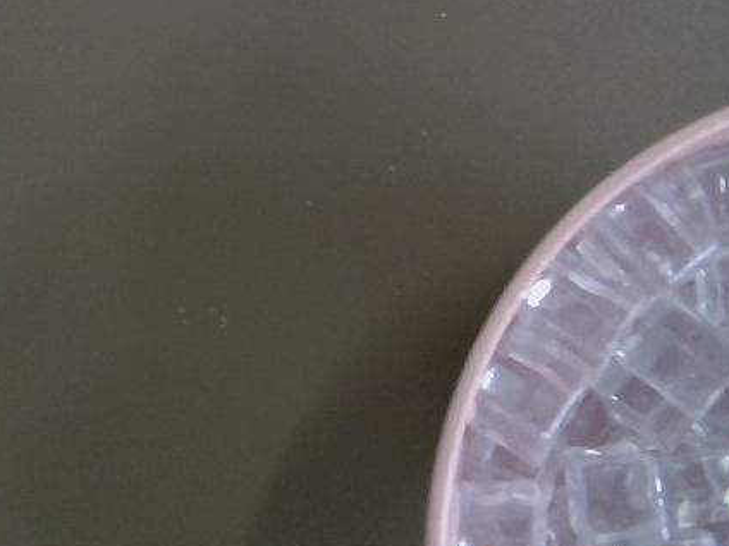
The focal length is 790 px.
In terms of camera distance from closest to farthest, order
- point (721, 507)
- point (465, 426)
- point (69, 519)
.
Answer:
point (465, 426), point (721, 507), point (69, 519)

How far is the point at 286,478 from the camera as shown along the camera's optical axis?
0.26m

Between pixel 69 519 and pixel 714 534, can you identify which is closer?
pixel 714 534

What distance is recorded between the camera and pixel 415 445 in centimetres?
25.9

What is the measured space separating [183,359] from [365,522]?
3.10 inches

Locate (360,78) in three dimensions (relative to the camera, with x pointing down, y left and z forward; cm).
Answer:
(-6.5, 0.1, 26.0)

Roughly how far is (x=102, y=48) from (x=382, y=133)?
0.316 ft

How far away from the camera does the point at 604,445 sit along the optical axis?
0.665 feet

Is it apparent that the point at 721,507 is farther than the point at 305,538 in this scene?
No

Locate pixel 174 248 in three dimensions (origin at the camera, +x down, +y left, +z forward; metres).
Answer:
(-0.008, 0.062, 0.259)

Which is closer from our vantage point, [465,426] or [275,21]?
[465,426]

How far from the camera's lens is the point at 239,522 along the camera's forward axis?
0.26 meters

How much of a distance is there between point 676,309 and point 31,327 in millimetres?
195

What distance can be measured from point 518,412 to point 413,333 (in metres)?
0.07

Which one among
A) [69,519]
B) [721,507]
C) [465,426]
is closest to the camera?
[465,426]

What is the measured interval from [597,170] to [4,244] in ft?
0.64

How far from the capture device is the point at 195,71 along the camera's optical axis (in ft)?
0.85

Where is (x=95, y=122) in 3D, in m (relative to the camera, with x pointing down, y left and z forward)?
(-0.049, 0.088, 0.259)

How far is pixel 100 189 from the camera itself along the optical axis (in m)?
0.26

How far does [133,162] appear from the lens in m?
0.26

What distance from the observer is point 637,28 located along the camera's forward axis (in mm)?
261

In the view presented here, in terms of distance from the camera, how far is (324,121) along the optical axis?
26.0 centimetres

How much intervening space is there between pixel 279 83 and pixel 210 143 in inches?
1.19
